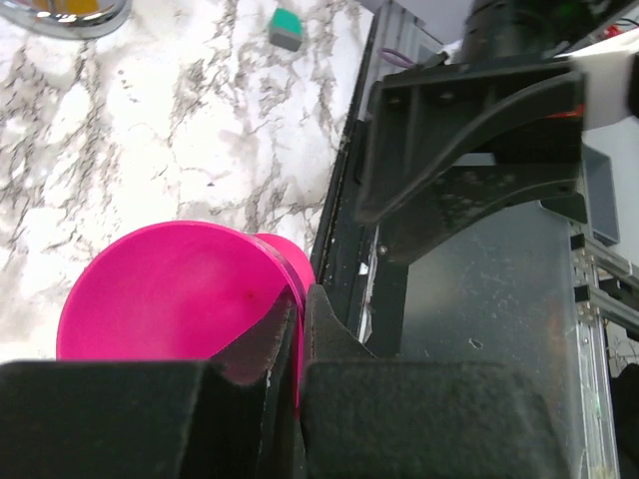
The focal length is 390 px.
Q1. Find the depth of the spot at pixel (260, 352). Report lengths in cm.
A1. 8.3 cm.

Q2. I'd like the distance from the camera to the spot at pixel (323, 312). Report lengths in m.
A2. 0.112 m.

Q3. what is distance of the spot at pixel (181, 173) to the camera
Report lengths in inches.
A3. 16.9 in.

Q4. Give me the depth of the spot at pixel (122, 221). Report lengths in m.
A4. 0.383 m.

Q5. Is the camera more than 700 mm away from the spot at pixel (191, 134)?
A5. No.

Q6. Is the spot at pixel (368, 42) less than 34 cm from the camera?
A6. No.

